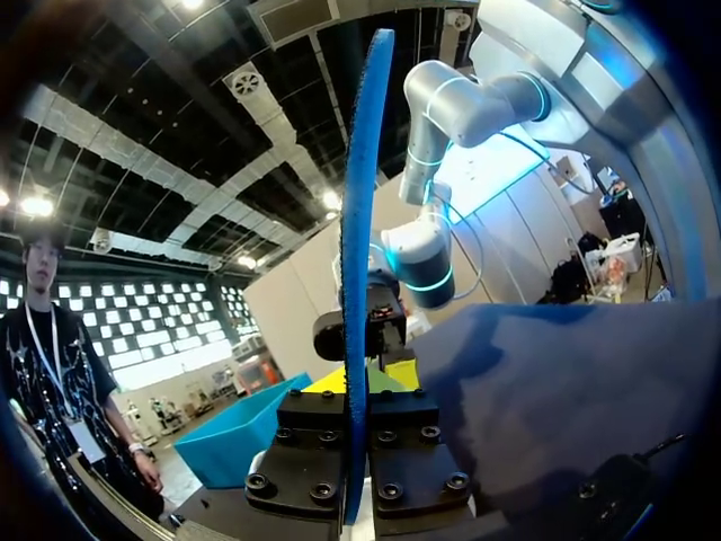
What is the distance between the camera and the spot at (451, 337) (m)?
0.701 m
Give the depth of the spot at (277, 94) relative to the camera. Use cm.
377.5 cm
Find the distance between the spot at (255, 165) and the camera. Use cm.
511.2 cm
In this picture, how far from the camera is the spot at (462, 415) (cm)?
29.8 cm
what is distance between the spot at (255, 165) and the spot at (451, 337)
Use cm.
605.4 cm
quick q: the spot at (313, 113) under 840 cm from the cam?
Yes
